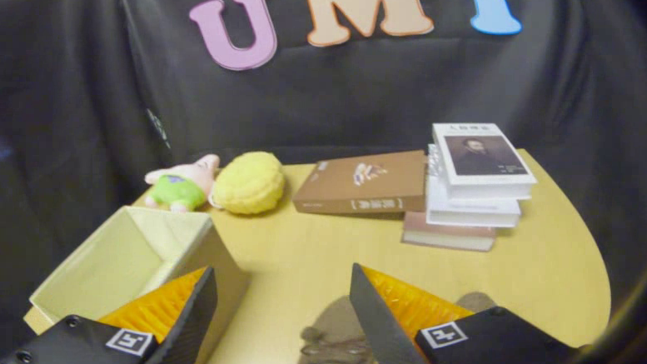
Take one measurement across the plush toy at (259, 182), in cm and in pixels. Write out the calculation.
Real size ~ 15.4 cm
Endpoints: (215, 182), (285, 182)
Size in pixels = 285 - 215 = 70 px
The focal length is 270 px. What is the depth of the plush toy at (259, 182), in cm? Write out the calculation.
Distance from the camera = focal length * real size / size in pixels = 270 * 15.4 / 70 = 59.4 cm
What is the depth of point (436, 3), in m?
0.537
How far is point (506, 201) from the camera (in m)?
0.337
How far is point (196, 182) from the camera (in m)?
0.638
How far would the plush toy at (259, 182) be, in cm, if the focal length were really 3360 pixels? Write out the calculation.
Distance from the camera = focal length * real size / size in pixels = 3360 * 15.4 / 70 = 739.2 cm
